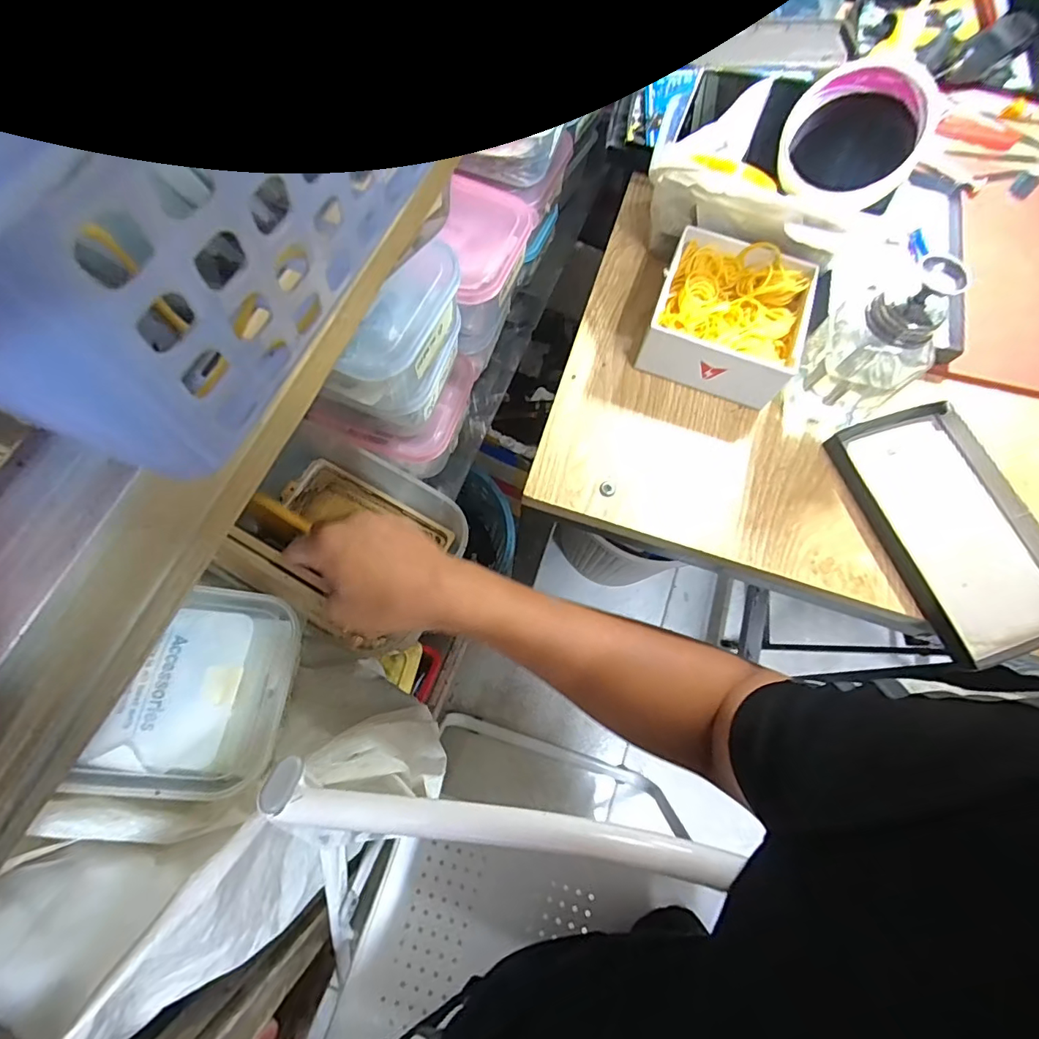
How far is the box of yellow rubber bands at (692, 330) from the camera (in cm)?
37.6
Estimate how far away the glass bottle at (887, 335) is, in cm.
32.5
